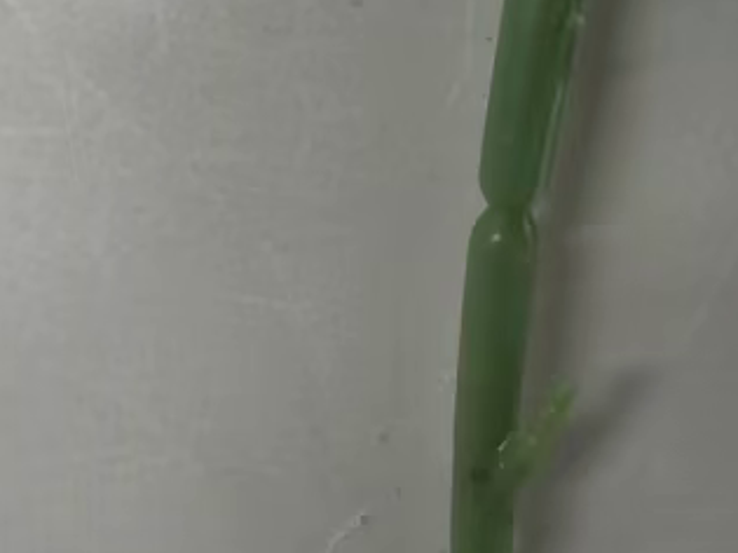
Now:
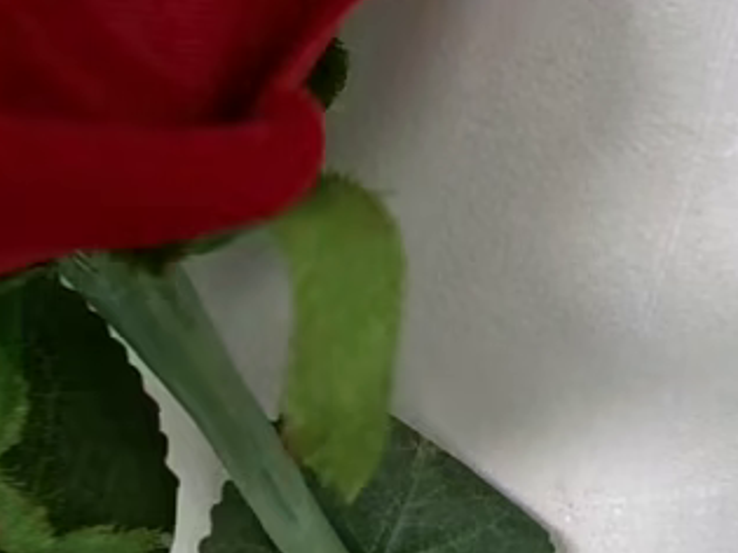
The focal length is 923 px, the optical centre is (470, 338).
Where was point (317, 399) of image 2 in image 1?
out of view
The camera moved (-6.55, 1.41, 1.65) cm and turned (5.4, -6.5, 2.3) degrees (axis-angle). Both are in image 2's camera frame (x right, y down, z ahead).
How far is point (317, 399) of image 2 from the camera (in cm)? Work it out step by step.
Match in image 1: out of view, so can't triangulate
Depth ≈ 8.9 cm
